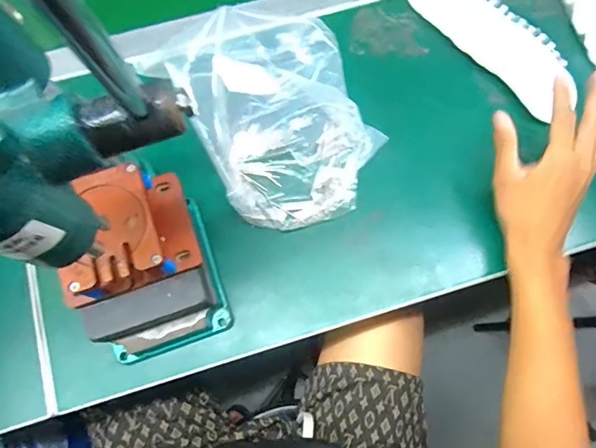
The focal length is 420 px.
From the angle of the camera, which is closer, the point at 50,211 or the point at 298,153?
the point at 50,211

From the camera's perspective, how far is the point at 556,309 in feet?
1.187

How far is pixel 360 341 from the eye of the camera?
0.526m

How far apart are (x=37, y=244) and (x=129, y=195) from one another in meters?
0.126

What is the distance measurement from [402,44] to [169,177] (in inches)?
11.86

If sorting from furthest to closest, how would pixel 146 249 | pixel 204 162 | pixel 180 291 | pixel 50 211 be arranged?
pixel 204 162 → pixel 180 291 → pixel 146 249 → pixel 50 211

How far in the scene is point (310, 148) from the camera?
456mm

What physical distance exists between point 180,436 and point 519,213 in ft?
1.582

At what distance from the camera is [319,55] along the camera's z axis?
0.465m

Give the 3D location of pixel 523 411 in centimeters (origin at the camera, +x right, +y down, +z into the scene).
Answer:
(20.1, 16.8, 35.0)

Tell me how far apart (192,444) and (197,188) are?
32.7 cm

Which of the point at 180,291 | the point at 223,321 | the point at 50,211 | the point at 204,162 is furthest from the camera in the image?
the point at 204,162

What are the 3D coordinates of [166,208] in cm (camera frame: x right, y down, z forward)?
(-11.2, -1.2, 37.3)

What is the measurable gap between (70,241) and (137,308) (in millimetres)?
137

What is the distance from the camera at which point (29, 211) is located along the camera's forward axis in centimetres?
20.5

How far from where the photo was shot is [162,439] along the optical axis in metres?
0.531

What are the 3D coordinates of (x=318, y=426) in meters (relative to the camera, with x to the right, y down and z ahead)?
(0.026, 0.263, 0.524)

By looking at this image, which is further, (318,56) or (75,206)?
(318,56)

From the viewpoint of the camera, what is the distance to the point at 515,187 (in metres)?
0.380

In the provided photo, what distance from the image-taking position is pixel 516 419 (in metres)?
0.354

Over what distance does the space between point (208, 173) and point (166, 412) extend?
330 millimetres

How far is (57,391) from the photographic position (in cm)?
40.0

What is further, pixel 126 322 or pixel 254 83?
pixel 254 83
